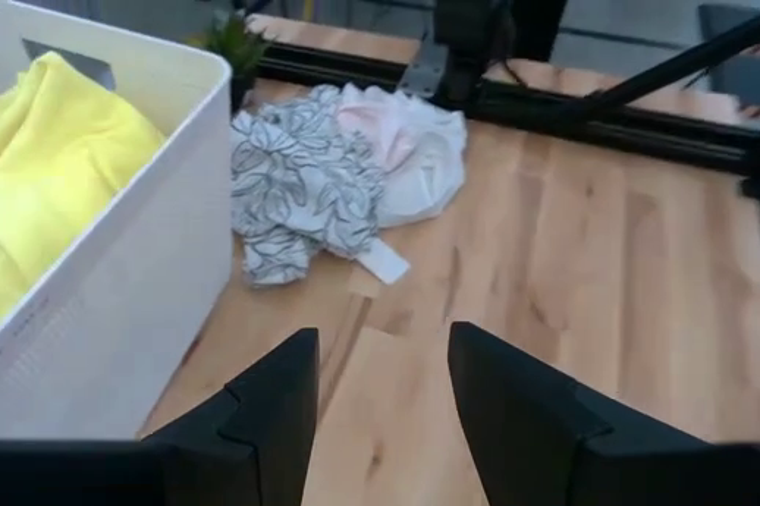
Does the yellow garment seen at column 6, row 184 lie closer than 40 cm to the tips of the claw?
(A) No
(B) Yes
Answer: (B) Yes
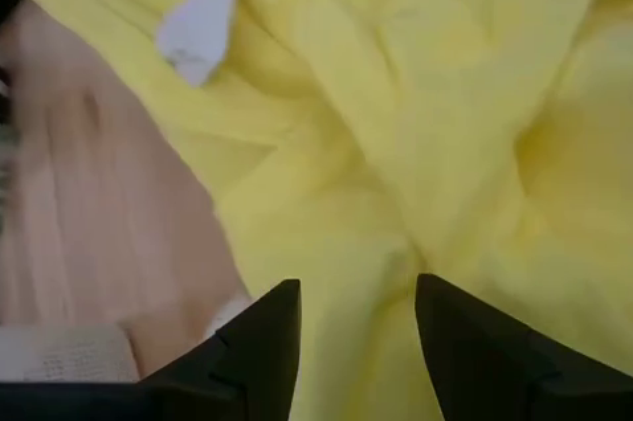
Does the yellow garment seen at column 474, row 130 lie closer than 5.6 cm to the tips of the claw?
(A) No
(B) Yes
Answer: (A) No
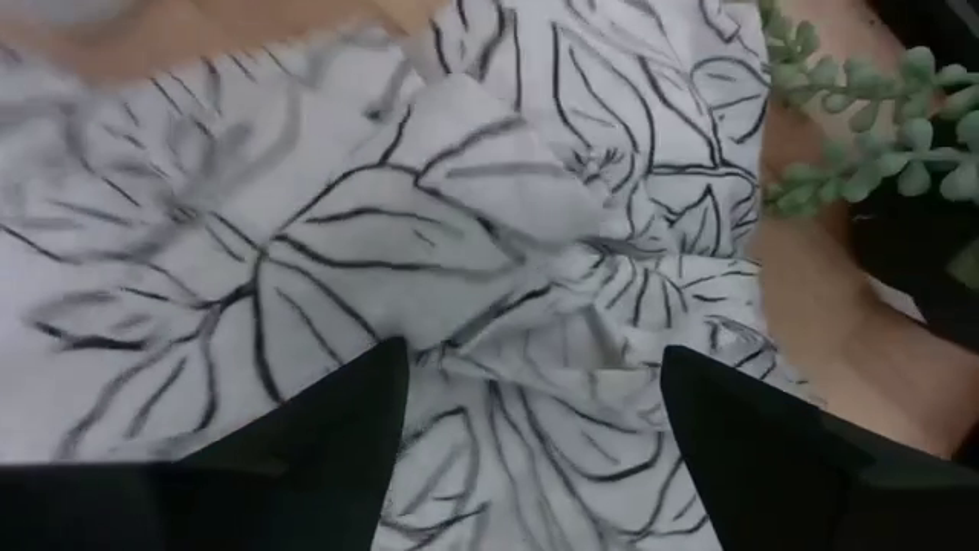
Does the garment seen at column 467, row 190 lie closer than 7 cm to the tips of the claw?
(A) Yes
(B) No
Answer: (A) Yes
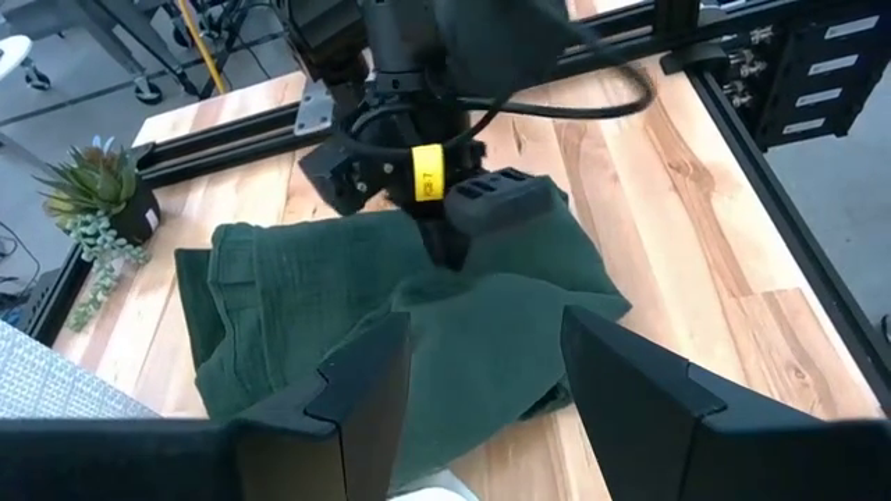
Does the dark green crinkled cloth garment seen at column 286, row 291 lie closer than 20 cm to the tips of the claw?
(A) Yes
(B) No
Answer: (B) No
